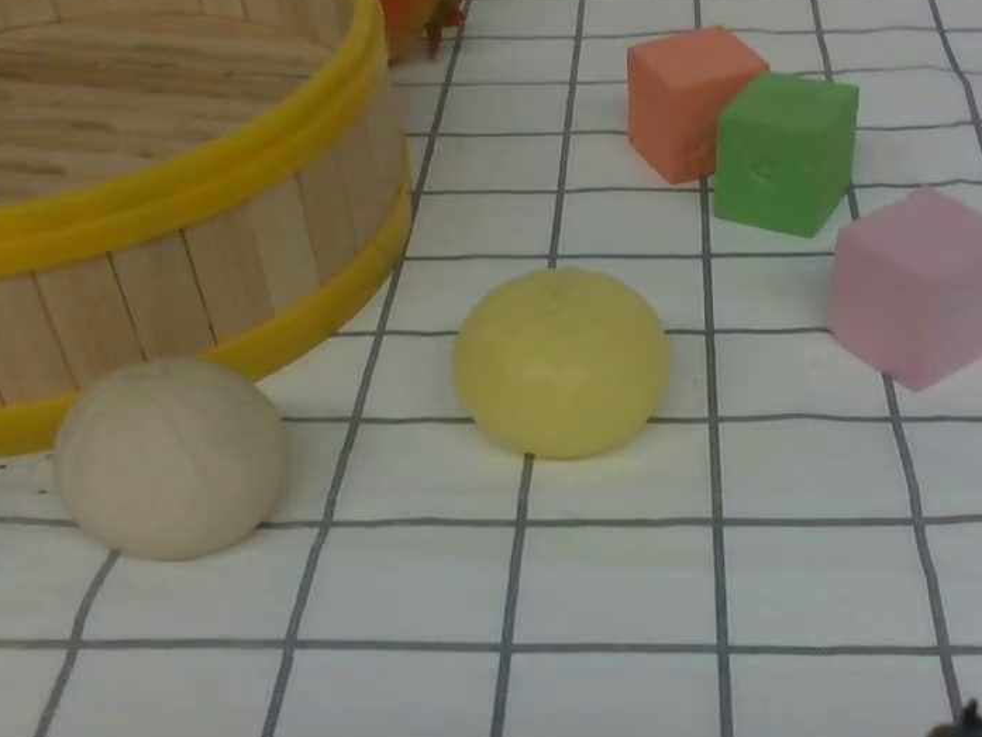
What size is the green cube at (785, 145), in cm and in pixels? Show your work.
True span ~ 4.7 cm
Edge pixels: (777, 231), (792, 77)
Apparent span = sqrt((792 - 777)**2 + (231 - 77)**2) = 155 px
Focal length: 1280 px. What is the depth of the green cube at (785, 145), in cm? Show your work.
Depth = focal length * true span / apparent span = 1280 * 4.7 / 155 = 38.8 cm
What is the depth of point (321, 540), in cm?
31.1
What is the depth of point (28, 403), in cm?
33.2
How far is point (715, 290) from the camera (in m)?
0.385
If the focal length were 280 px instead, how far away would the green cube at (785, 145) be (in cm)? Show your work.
Depth = focal length * true span / apparent span = 280 * 4.7 / 155 = 8.5 cm
